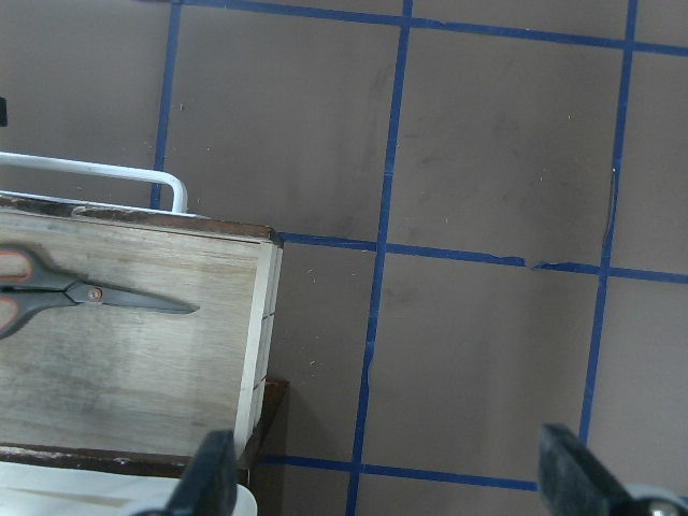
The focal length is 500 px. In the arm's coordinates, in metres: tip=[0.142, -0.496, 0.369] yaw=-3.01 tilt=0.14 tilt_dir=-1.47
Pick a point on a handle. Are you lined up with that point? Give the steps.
Handle: at (19, 160)
Where the gripper would land: (359, 327)
Gap right in the picture ≈ -0.261 m
Gap up in the picture ≈ 0.148 m
Picture right, in the arm's axes = (cos(yaw), sin(yaw)) = (cos(-3.01), sin(-3.01)) = (-0.991, -0.131)
Picture up, in the arm's axes = (-sin(yaw), cos(yaw)) = (0.131, -0.991)
Move = gap right * picture right + gap up * picture up = -0.261 * (-0.991, -0.131) + 0.148 * (0.131, -0.991) = (0.278, -0.112) m
Target = tip + move = (0.142, -0.496) + (0.278, -0.112) = (0.420, -0.608) m
Length of the move = sqrt(0.278^2 + (-0.112)^2) = 0.300 m
Lined up (within 0.02 m)? 0.300 >= 0.02, so no
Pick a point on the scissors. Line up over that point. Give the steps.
Scissors: at (37, 289)
Where the gripper would land: (359, 327)
Gap right in the picture ≈ -0.265 m
Gap up in the picture ≈ 0.048 m
Picture right, in the arm's axes = (cos(yaw), sin(yaw)) = (cos(-3.01), sin(-3.01)) = (-0.991, -0.131)
Picture up, in the arm's axes = (-sin(yaw), cos(yaw)) = (0.131, -0.991)
Move = gap right * picture right + gap up * picture up = -0.265 * (-0.991, -0.131) + 0.048 * (0.131, -0.991) = (0.269, -0.013) m
Target = tip + move = (0.142, -0.496) + (0.269, -0.013) = (0.411, -0.509) m
Length of the move = sqrt(0.269^2 + (-0.013)^2) = 0.269 m
Lined up before moving (within 0.02 m)? 0.269 >= 0.02, so no
